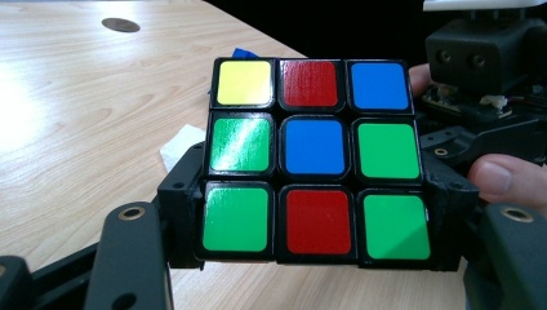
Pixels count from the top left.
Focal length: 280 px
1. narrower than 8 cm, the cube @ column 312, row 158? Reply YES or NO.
YES
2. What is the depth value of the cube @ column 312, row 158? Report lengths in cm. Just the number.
7.9
